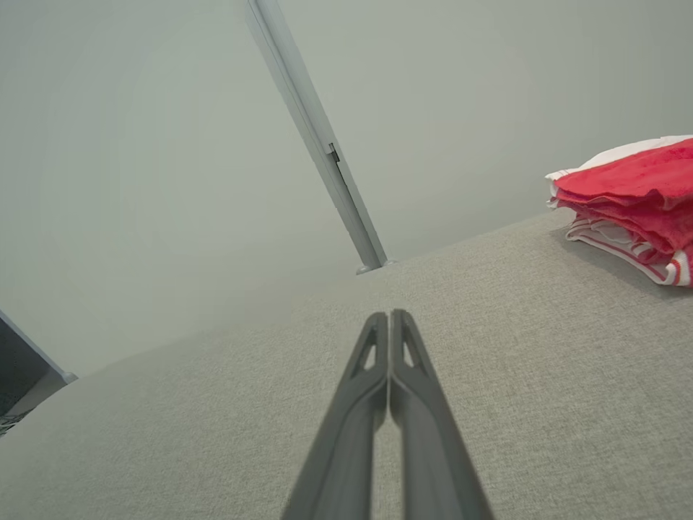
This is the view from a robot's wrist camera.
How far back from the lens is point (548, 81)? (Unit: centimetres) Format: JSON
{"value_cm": 59.0}

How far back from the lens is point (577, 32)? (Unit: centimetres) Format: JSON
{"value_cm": 55.3}

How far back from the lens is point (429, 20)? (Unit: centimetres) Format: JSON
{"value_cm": 58.7}

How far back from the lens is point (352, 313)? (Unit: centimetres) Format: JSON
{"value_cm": 36.9}

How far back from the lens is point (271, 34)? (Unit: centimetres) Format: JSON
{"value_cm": 65.1}

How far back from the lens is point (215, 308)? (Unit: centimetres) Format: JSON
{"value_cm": 93.1}

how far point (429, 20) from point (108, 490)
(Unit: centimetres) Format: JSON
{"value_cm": 72.2}

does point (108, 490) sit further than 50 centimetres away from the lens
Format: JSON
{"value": false}

